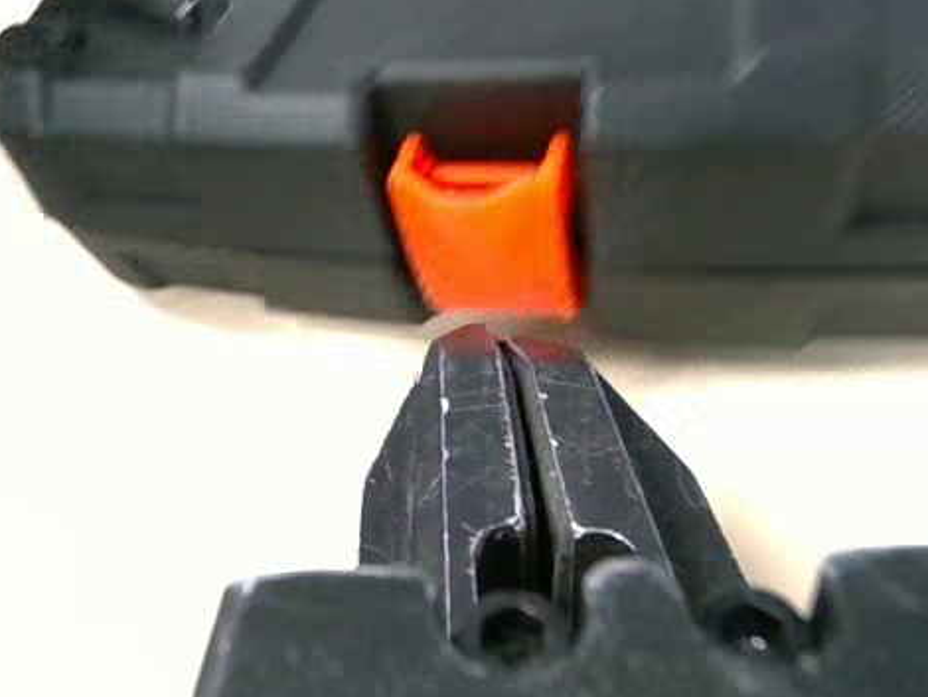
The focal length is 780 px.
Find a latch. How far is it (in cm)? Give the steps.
Pixel: (484, 230)
Opposite edges: (396, 228), (576, 225)
Size in the image = sqrt((576 - 396)^2 + (228 - 225)^2) = 180 px
Actual size: about 2.9 cm
Depth = focal length * actual size / size in the image = 780 * 2.9 / 180 = 12.6 cm
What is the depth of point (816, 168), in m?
0.11
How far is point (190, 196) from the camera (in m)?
0.15
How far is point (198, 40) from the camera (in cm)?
14.3
